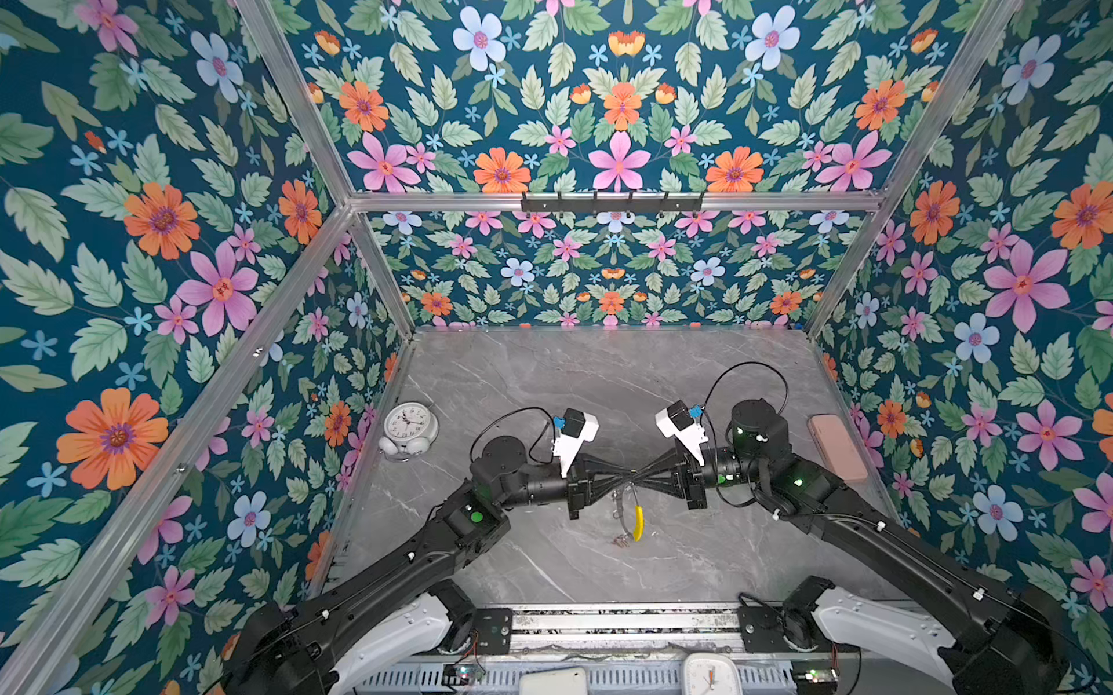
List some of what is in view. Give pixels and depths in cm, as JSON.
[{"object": "black hook rail", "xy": [672, 204], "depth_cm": 93.7}, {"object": "white alarm clock", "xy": [409, 427], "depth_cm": 97.7}, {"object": "white square clock", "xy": [707, 673], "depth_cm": 69.2}]
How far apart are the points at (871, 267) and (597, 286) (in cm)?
67.4
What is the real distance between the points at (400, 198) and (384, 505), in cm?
67.8
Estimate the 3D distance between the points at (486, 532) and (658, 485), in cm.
25.7
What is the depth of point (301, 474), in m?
0.837
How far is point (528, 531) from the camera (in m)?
0.875
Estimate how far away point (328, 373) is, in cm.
92.8
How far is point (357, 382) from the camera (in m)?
1.038
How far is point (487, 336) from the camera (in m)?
1.220
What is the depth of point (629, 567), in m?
0.831
